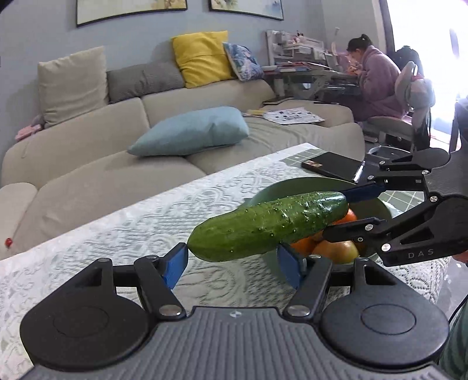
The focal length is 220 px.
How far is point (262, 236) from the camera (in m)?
0.15
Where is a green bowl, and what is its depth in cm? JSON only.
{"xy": [368, 209], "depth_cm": 28.2}
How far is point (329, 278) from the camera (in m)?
0.09
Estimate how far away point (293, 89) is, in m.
1.58
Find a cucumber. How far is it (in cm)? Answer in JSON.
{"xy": [242, 232], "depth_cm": 14.7}
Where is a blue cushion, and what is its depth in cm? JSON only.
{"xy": [192, 132], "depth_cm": 73.9}
